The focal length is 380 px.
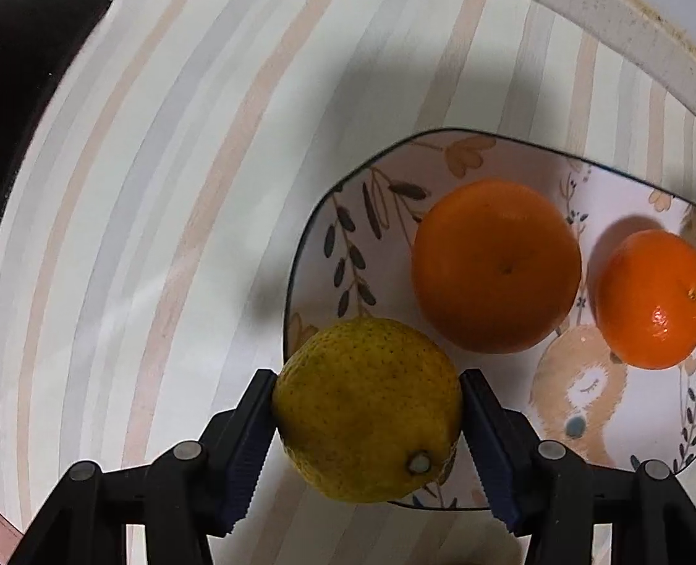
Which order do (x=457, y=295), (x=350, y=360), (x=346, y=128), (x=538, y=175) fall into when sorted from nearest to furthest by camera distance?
(x=350, y=360)
(x=457, y=295)
(x=538, y=175)
(x=346, y=128)

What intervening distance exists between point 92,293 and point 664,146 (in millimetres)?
349

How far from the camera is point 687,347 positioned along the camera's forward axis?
4.58 inches

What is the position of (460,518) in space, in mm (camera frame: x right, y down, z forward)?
(56, 123, 162)

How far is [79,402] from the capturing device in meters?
0.160

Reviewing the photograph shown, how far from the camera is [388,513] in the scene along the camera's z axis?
0.162 m

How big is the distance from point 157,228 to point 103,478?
126mm

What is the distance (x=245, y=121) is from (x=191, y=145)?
1.13 inches

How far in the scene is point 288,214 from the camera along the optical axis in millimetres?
165

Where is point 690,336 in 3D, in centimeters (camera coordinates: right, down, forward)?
(14.9, 2.5, 11.4)

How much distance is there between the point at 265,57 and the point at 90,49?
0.414 ft

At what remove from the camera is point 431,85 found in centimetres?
16.8

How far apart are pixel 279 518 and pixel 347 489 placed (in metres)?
0.102

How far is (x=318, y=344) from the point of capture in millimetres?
104

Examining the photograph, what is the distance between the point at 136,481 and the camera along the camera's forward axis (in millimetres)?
66

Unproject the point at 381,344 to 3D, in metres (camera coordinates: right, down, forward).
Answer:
(0.009, 0.017, 0.100)

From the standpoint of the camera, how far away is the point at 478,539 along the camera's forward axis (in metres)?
0.162

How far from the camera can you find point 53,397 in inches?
6.27

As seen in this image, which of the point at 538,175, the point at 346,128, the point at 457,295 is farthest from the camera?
the point at 346,128

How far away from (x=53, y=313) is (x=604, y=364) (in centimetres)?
29.3

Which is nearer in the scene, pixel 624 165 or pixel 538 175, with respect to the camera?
pixel 538 175

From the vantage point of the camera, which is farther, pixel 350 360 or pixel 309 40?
pixel 309 40

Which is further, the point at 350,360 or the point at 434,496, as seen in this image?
the point at 434,496
